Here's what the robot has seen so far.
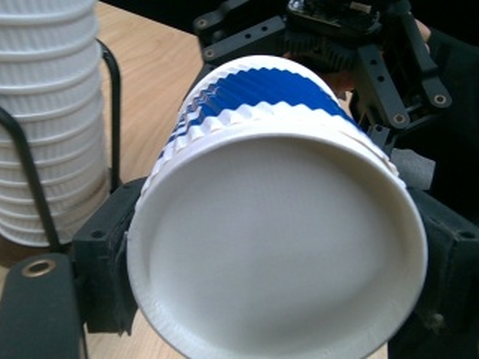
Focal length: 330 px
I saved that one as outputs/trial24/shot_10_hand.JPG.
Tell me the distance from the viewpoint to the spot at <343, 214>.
The depth is 7.0cm.
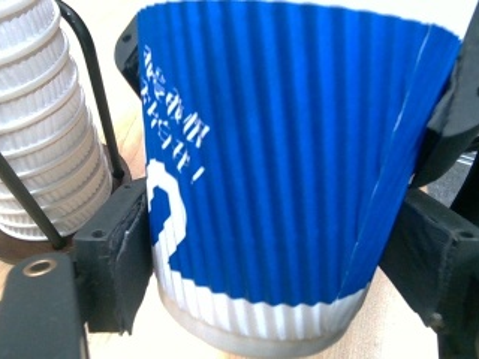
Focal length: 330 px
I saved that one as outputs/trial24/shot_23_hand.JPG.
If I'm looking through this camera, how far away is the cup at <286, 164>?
Roughly 5.3cm from the viewpoint.
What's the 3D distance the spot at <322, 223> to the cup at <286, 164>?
Around 1.3cm.
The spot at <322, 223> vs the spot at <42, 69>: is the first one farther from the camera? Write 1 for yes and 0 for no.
0
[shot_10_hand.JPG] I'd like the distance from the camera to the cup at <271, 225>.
7.0cm from the camera.
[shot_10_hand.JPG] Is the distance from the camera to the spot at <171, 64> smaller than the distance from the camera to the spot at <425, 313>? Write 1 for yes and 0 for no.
0
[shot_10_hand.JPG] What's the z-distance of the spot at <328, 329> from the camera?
That's 7.7cm.
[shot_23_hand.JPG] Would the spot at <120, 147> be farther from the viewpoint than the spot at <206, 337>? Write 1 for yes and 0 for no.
1
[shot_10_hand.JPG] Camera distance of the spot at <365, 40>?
Looks like 18.3cm.
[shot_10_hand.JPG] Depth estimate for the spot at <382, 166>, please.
Depth: 6.3cm.
